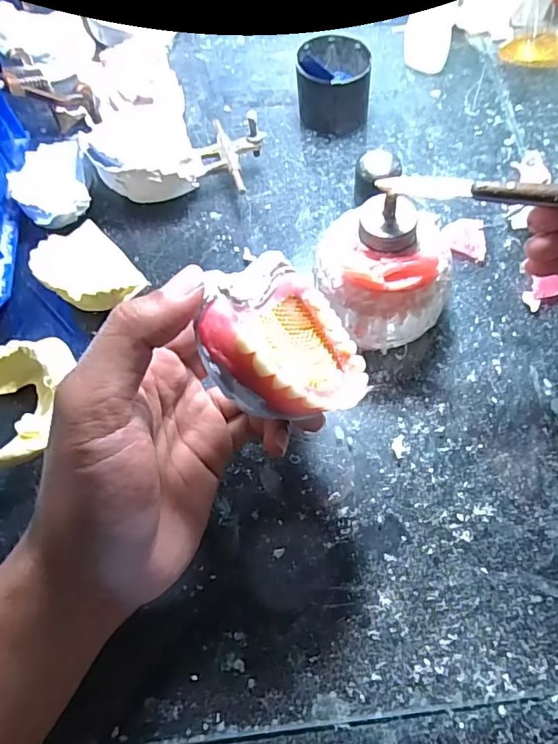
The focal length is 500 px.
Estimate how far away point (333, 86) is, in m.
0.332
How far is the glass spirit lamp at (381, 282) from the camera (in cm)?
26.9
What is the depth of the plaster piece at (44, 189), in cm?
31.6
